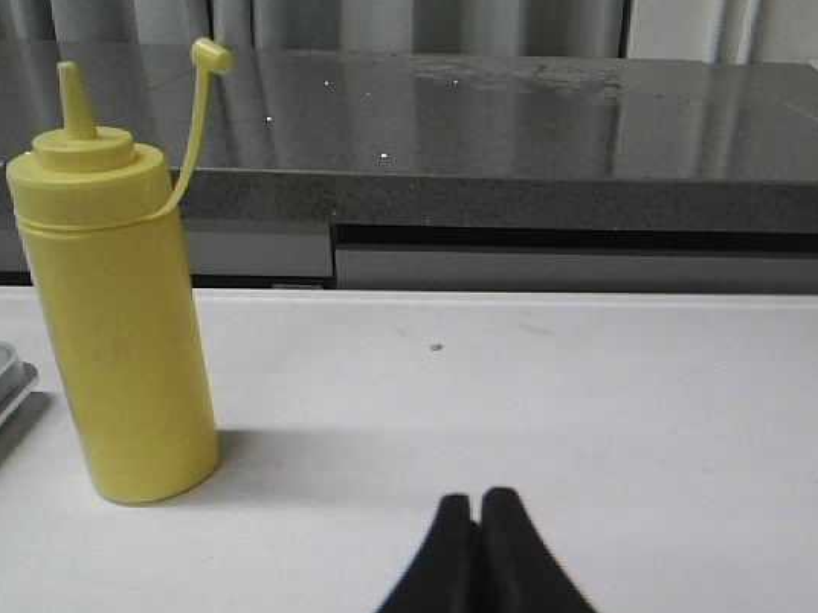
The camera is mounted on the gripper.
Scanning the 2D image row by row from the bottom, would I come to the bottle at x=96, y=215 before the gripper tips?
No.
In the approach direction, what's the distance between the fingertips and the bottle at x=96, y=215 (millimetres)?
200 millimetres ahead.
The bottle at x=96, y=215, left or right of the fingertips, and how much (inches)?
Best guess: 6.1 inches to the left.
